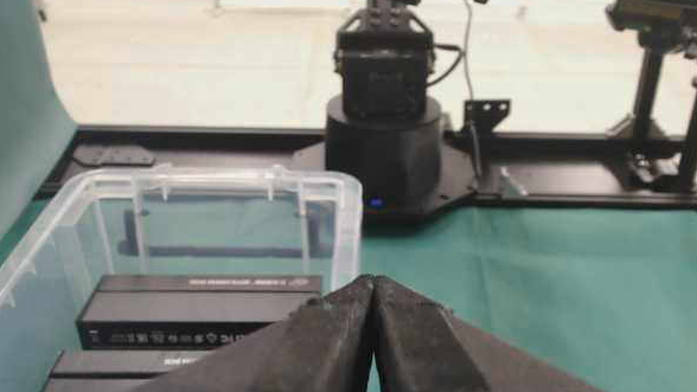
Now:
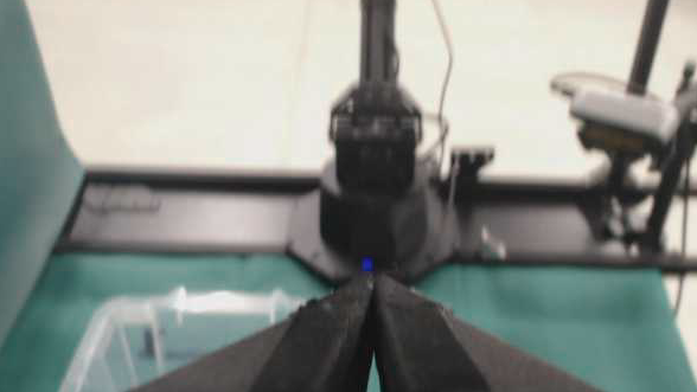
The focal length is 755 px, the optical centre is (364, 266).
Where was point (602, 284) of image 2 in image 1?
[634, 222]
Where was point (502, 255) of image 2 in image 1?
[523, 194]
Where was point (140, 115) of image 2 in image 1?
hidden
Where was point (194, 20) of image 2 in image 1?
[202, 66]
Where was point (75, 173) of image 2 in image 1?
[65, 126]
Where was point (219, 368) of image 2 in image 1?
on the gripper
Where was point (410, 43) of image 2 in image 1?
hidden
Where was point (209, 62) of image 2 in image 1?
[215, 101]
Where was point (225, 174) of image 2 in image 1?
[225, 132]
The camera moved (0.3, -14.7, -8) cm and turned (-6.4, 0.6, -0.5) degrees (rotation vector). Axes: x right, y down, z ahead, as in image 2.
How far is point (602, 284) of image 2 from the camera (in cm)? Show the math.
Same point in image 1: (634, 222)
Lens distortion: small
Corrected for the turn = (634, 222) rotated by (6.4, -0.6, 0.5) degrees = (629, 139)
Shift in y = 139 − 284 = -145 px
Pixels from centre = 139 − 266 = -127 px
Depth = (focal length × move down − pixels from centre × move ahead) ÷ shift = (755 × (-14.7) − (-127) × (-8)) ÷ (-145) = (-11098.5 − 1016) ÷ (-145) = -12114.5 ÷ (-145) = 83.5 cm
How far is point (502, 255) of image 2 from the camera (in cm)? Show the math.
Same point in image 1: (523, 194)
Lens distortion: small
Corrected for the turn = (523, 194) rotated by (6.4, -0.6, 0.5) degrees = (518, 109)
Shift in y = 109 − 255 = -146 px
Pixels from centre = 109 − 266 = -157 px
Depth = (focal length × move down − pixels from centre × move ahead) ÷ shift = (755 × (-14.7) − (-157) × (-8)) ÷ (-146) = (-11098.5 − 1256) ÷ (-146) = -12354.5 ÷ (-146) = 84.6 cm
